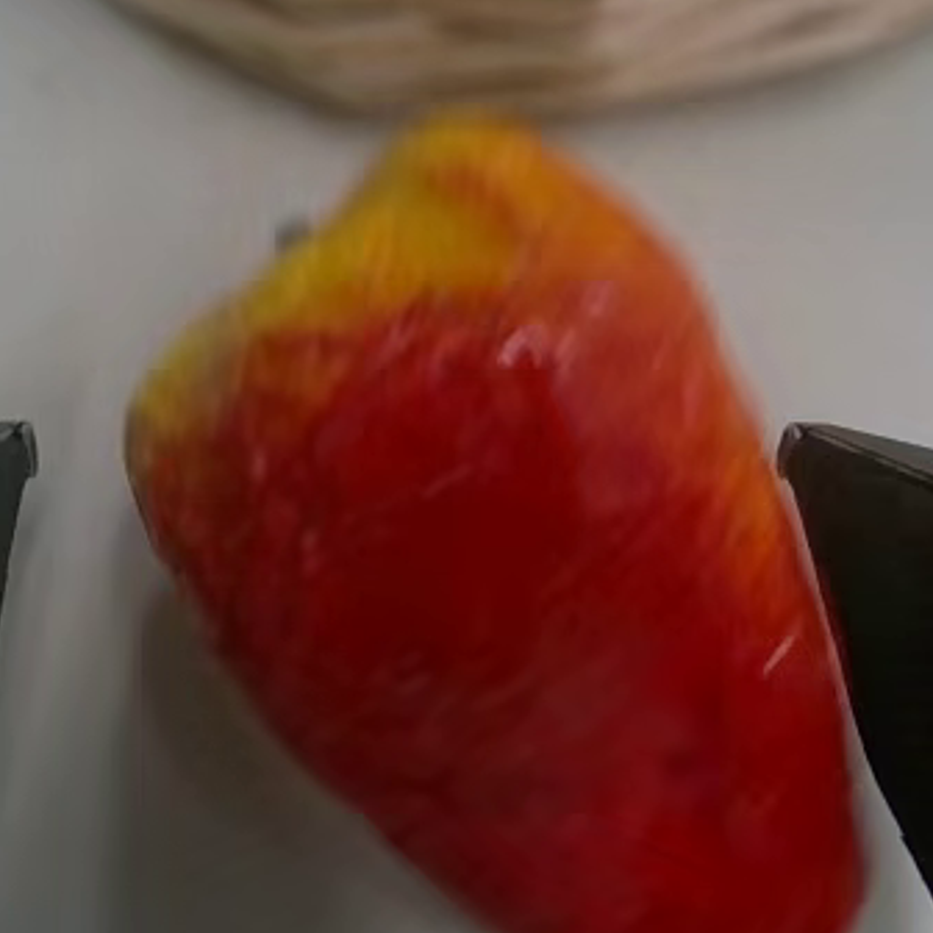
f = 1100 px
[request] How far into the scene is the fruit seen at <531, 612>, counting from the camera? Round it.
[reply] 7 cm
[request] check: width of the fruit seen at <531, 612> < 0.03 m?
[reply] no
